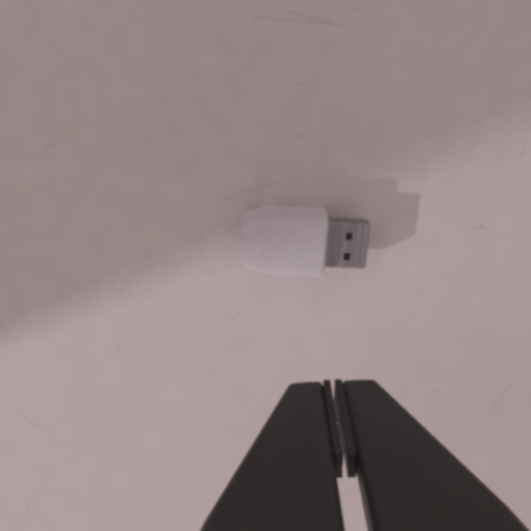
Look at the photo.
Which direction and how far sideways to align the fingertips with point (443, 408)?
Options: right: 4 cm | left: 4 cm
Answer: right: 4 cm
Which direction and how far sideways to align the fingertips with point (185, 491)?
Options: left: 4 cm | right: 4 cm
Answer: left: 4 cm
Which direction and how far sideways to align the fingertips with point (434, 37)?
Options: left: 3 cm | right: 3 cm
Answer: right: 3 cm
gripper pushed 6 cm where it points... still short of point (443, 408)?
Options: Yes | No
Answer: No
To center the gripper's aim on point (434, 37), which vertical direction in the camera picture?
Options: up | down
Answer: up
